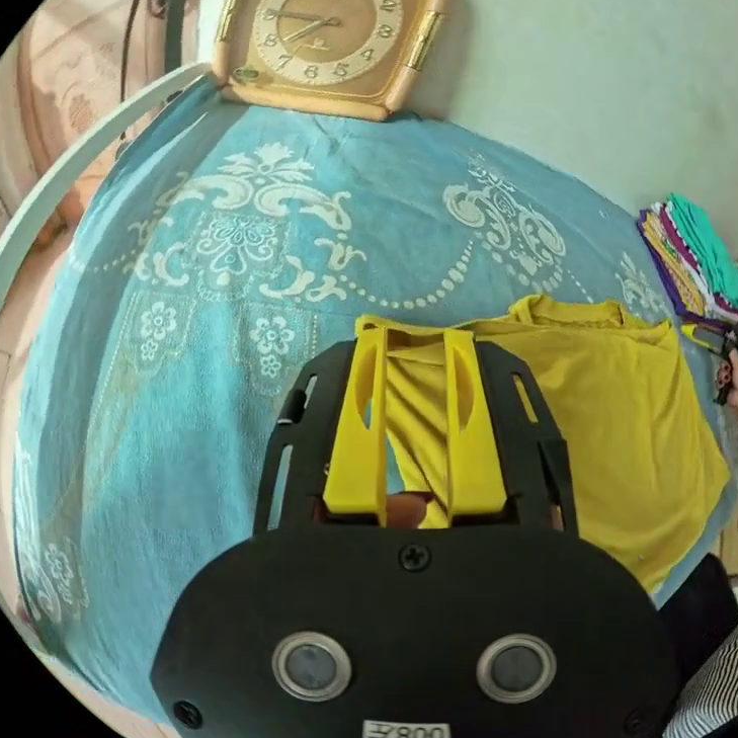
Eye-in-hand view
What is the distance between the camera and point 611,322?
36.2 centimeters
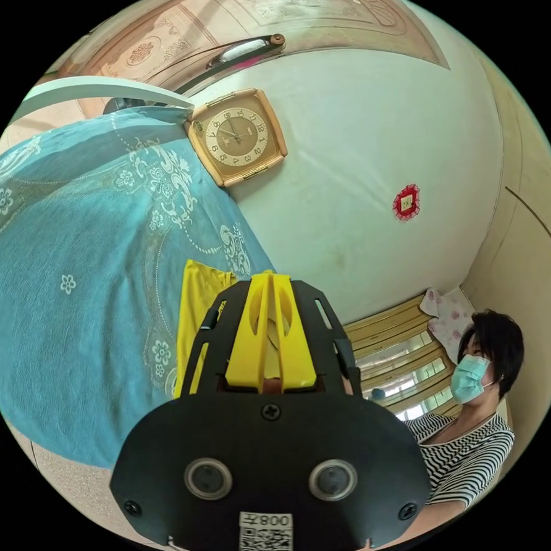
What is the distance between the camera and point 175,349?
27.2 centimeters
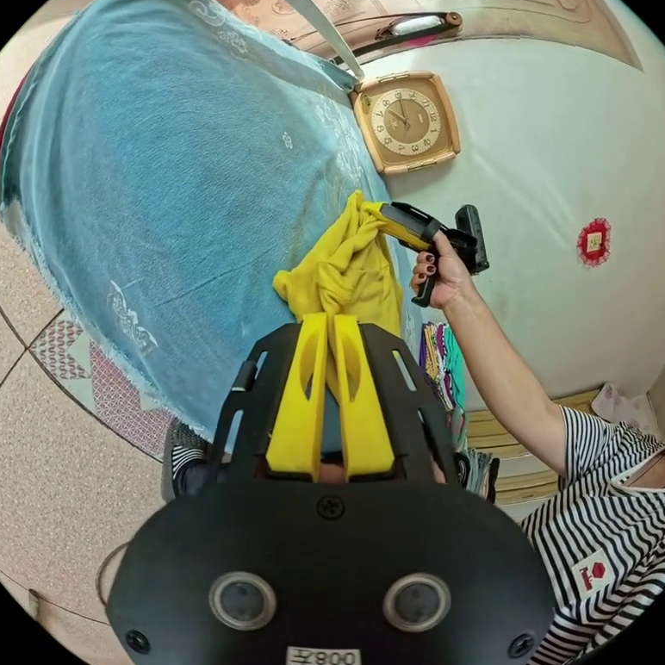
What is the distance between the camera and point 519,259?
104.0 centimeters
